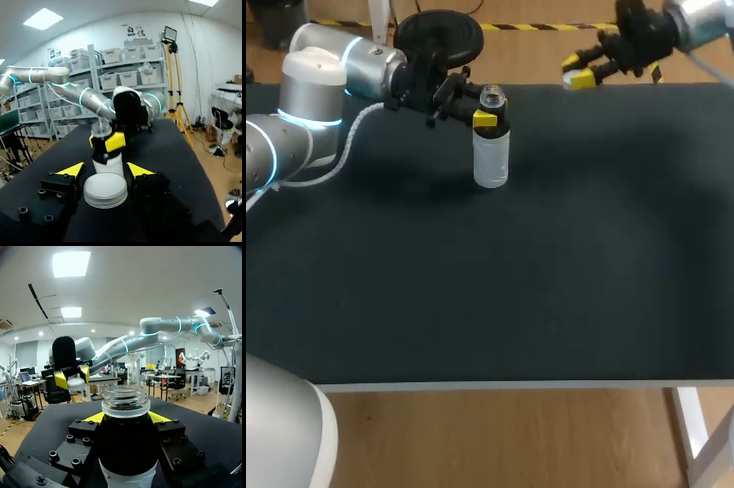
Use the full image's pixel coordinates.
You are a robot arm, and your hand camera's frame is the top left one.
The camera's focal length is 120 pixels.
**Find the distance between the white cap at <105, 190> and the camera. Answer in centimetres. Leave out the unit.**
7.6

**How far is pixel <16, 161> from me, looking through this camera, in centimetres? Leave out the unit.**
129.3

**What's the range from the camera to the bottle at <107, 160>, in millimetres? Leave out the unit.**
223

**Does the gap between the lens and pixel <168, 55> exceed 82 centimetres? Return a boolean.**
true

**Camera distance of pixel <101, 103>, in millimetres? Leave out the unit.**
505

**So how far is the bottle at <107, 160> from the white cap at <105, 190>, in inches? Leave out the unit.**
5.9

